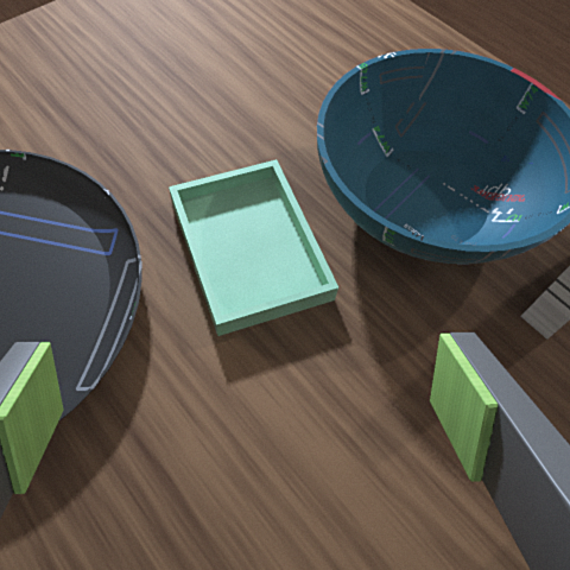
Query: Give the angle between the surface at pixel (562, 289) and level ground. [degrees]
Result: 90
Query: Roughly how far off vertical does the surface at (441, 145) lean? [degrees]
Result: 49
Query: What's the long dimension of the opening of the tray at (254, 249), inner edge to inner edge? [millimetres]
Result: 67
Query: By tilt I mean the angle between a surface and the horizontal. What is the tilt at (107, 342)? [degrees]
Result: 27
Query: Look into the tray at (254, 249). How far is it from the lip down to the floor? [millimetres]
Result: 8
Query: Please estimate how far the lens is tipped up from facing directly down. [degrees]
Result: 30
